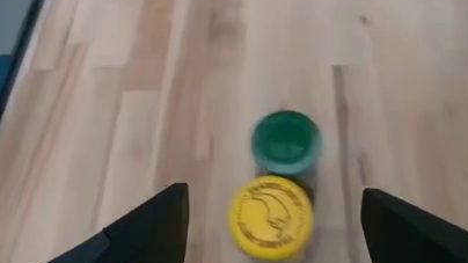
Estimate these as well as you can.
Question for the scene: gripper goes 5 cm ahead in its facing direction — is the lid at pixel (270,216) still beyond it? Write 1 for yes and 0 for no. 1
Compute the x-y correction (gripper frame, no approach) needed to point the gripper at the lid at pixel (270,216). right by 0.5 cm; down by 6.0 cm
